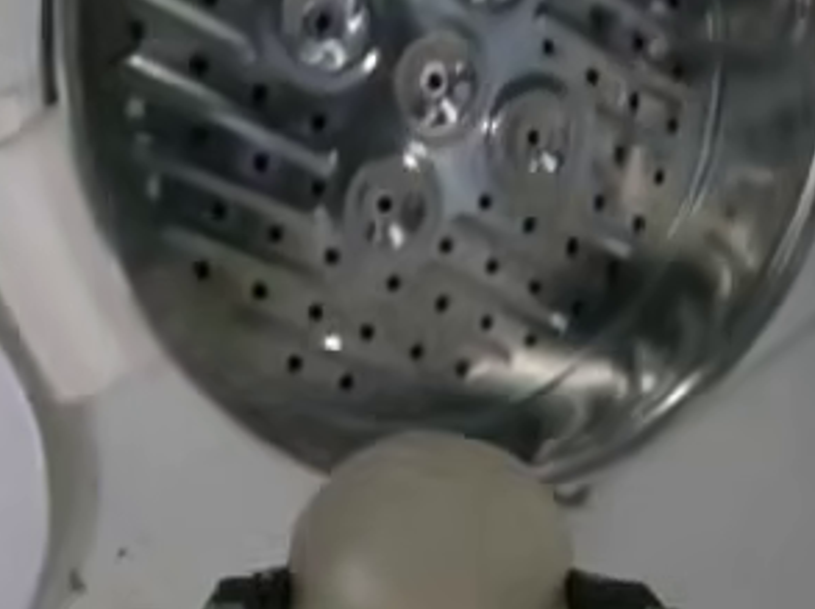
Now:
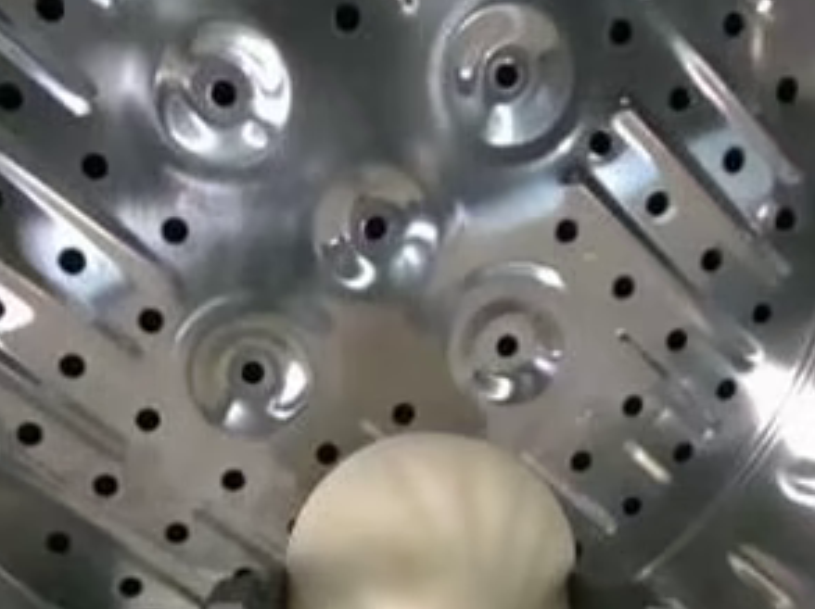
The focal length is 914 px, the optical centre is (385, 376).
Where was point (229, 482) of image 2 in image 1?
[391, 286]
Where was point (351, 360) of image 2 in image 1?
[443, 175]
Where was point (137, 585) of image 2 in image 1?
[348, 379]
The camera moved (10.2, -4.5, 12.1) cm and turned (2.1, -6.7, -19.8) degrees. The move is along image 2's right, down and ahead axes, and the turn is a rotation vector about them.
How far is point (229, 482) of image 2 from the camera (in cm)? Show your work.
Match in image 1: (391, 286)
Lens distortion: small
Corrected for the turn = (391, 286) rotated by (-2.1, 6.7, 19.8) degrees = (521, 344)
Parallax in x = 521 - 229 = 292 px
Pixels from centre = 521 - 385 = 136 px
Depth = (focal length · move right - pixels from centre · move ahead) / parallax = (914 · 10.2 - 136 · 12.1) / 292 = (9322.8 - 1645.6) / 292 = 7677.2 / 292 = 26.3 cm
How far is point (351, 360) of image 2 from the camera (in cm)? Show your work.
Match in image 1: (443, 175)
Lens distortion: small
Corrected for the turn = (443, 175) rotated by (-2.1, 6.7, 19.8) degrees = (609, 256)
Parallax in x = 609 - 351 = 258 px
Pixels from centre = 609 - 385 = 224 px
Depth = (focal length · move right - pixels from centre · move ahead) / parallax = (914 · 10.2 - 224 · 12.1) / 258 = (9322.8 - 2710.4) / 258 = 6612.4 / 258 = 25.6 cm
